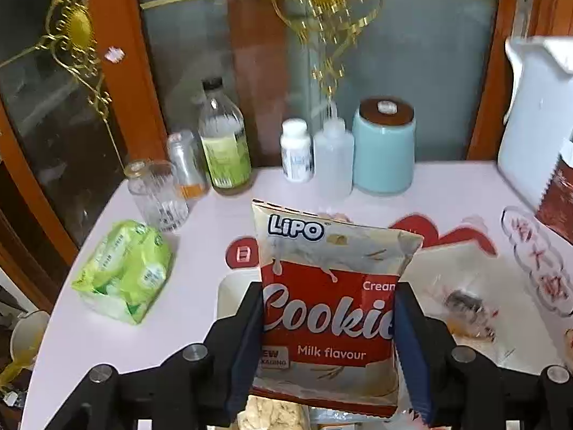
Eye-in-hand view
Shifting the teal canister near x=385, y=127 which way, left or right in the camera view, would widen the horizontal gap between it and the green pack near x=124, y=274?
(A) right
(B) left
(A) right
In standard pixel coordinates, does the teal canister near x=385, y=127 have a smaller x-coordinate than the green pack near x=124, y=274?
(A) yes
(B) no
(B) no
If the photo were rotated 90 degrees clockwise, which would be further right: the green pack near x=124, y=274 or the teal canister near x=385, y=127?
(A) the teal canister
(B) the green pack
(A) the teal canister
